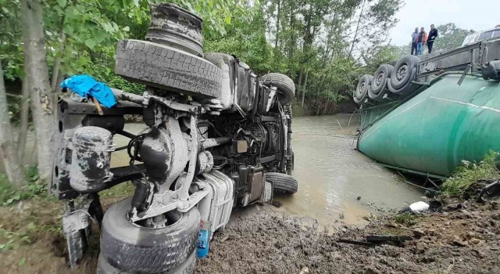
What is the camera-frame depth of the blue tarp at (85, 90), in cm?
150.9
